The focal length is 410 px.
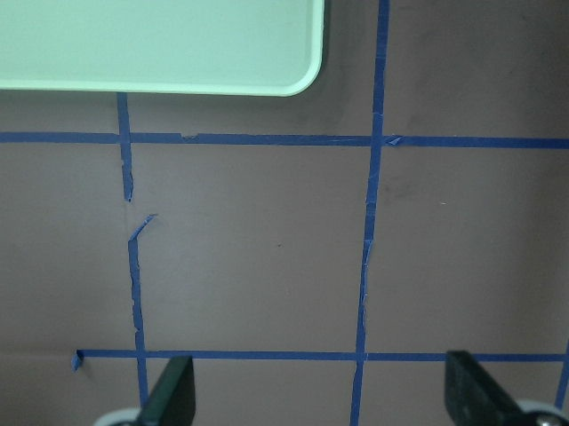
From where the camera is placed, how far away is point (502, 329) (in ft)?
1.507

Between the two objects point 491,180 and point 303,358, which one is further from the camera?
point 303,358

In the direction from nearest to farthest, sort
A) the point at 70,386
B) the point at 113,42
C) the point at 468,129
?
the point at 113,42
the point at 468,129
the point at 70,386

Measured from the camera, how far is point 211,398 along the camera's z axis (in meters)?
0.478

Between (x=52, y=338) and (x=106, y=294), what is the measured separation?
0.085 m

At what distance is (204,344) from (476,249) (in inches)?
12.28

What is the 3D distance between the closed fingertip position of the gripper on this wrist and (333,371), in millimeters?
336

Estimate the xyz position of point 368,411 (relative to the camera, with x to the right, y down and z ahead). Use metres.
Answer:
(0.098, 0.233, 0.486)

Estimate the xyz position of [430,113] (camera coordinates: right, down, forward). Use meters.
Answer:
(0.140, -0.098, 0.397)

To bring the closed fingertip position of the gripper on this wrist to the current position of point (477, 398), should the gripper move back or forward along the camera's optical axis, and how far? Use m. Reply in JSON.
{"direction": "back", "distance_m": 0.040}

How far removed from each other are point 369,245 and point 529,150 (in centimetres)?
18.3

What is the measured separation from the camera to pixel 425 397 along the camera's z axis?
1.579 feet

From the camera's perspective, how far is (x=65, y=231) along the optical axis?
42.3cm

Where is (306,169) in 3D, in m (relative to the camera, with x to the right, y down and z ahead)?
(0.020, -0.045, 0.410)

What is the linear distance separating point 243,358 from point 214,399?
6.4cm

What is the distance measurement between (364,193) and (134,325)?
286 mm

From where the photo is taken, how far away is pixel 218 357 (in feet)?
1.522

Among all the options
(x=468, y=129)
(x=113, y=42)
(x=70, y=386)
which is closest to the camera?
(x=113, y=42)

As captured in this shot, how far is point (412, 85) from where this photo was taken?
390mm

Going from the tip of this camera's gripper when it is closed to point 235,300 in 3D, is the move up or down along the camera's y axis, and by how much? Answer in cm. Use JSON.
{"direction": "down", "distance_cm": 3.5}

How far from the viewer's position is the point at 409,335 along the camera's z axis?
1.509ft

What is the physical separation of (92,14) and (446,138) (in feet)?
1.143

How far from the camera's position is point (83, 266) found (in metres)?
0.434

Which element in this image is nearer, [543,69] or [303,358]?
[543,69]

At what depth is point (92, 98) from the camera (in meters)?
0.389

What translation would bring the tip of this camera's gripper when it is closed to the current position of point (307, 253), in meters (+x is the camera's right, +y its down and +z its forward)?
(0.010, -0.017, 0.273)

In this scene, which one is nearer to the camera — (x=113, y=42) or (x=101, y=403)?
(x=113, y=42)
